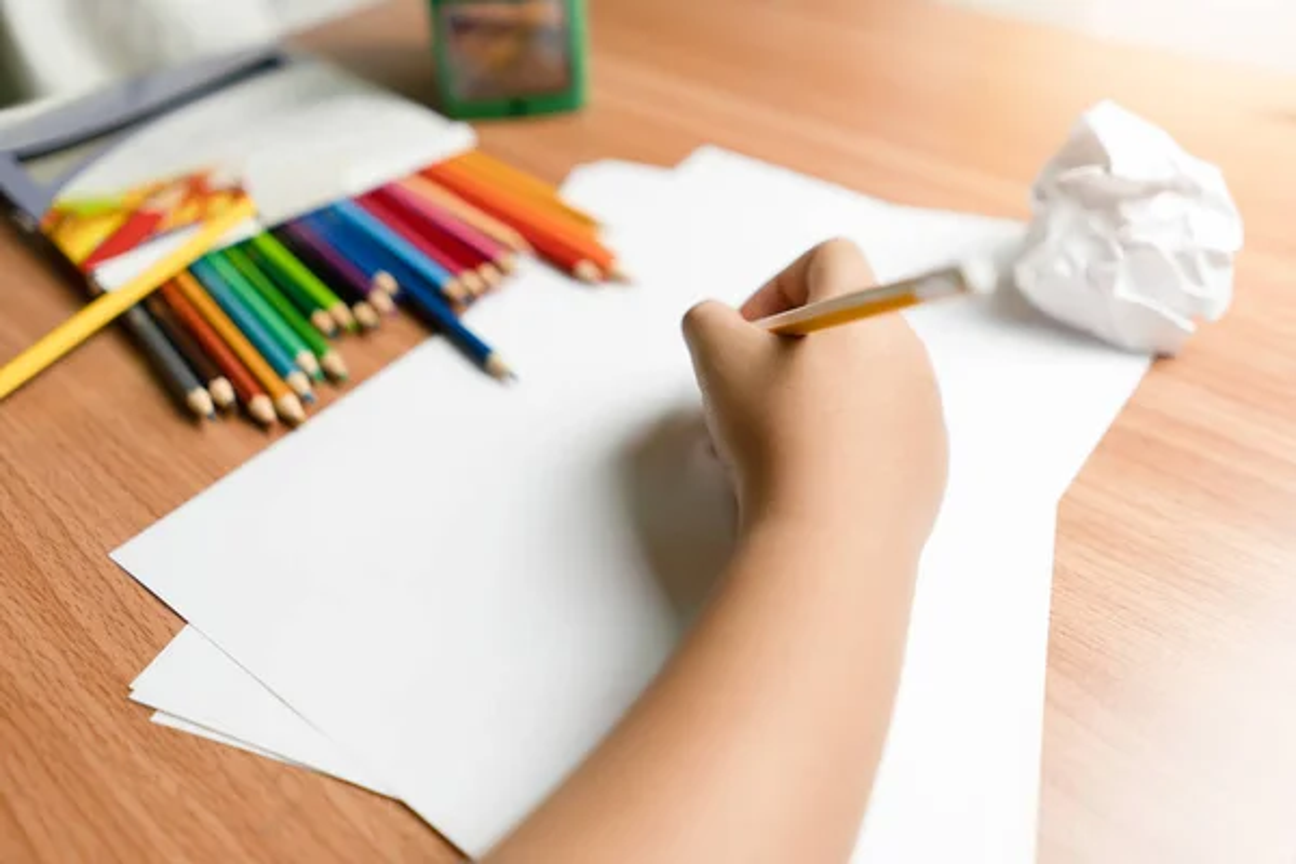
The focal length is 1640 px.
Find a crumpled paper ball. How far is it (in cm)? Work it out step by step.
Pixel: (1130, 236)
Edges: (1091, 111), (1167, 353)
Span in the image = √((1167 − 1091)² + (353 − 111)²) = 254 px
Physical span ≈ 9.3 cm
Distance = focal length × physical span / span in the image = 1640 × 9.3 / 254 = 60.0 cm
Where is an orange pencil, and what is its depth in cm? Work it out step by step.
Pixel: (534, 225)
Edges: (433, 167), (616, 277)
Span in the image = √((616 − 433)² + (277 − 167)²) = 214 px
Physical span ≈ 8.6 cm
Distance = focal length × physical span / span in the image = 1640 × 8.6 / 214 = 65.9 cm
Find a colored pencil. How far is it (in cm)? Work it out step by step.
Pixel: (884, 299)
Edges: (759, 325), (996, 271)
Span in the image = √((996 − 759)² + (325 − 271)²) = 243 px
Physical span ≈ 7.1 cm
Distance = focal length × physical span / span in the image = 1640 × 7.1 / 243 = 47.9 cm
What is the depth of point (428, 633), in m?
0.51
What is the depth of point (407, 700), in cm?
49.6
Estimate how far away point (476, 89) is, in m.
0.75
